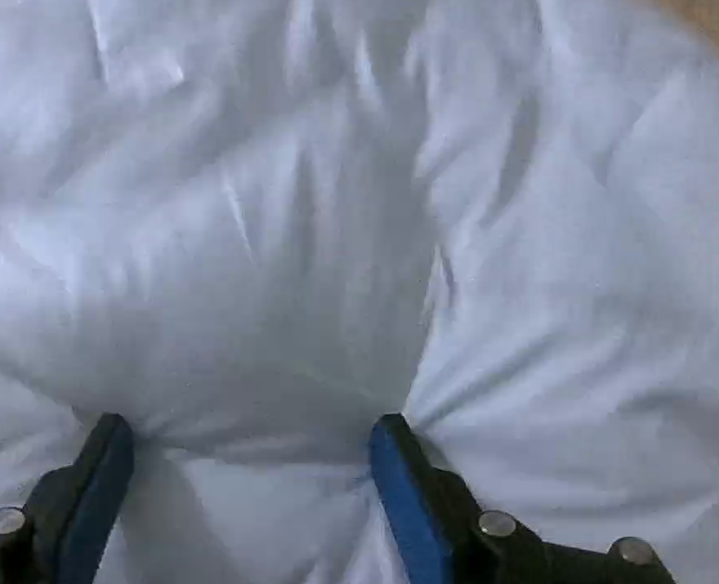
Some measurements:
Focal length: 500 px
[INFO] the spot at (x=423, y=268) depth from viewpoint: 0.143 m.
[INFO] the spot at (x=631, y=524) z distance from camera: 0.123 m.
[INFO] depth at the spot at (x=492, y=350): 0.136 m.
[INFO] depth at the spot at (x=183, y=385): 0.124 m.
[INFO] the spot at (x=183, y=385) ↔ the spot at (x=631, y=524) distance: 0.138 m.
